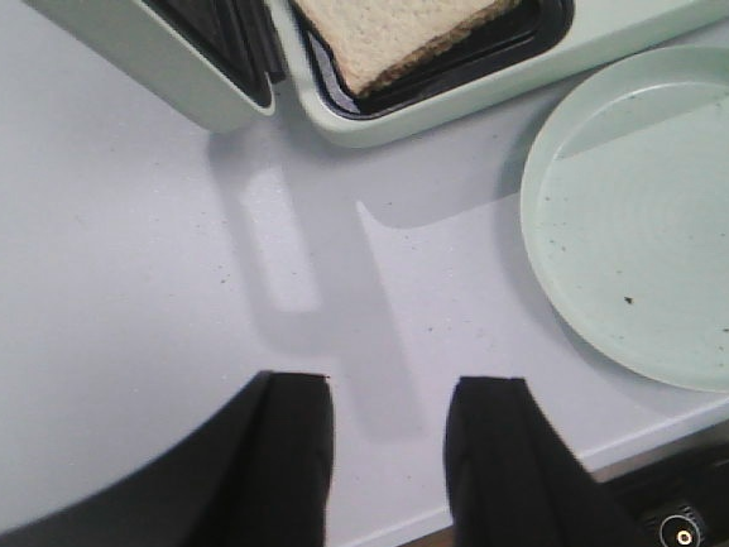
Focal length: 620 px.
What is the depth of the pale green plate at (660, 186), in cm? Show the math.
True span ~ 18.0 cm
Edge pixels: (658, 51), (658, 379)
Span in the image = 379 - 51 = 328 px
Depth = focal length * true span / span in the image = 620 * 18.0 / 328 = 34.0 cm
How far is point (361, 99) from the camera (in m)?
0.326
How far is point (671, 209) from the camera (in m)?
0.343
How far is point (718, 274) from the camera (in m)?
0.331
